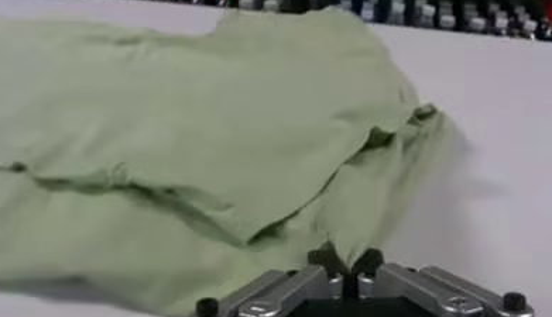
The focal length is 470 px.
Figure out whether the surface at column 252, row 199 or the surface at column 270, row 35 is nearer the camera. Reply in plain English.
That's the surface at column 252, row 199.
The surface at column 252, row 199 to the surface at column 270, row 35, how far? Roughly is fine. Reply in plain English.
Best guess: 25 cm.
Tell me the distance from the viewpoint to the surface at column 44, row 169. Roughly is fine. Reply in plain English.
Somewhere near 31 cm.
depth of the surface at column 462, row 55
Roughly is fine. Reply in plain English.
Looks like 48 cm.
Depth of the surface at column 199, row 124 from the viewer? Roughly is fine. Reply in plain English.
The depth is 36 cm.
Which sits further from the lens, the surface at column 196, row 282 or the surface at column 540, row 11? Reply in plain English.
The surface at column 540, row 11 lies farther out.
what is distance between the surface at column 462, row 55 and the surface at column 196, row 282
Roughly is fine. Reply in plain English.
roughly 38 cm
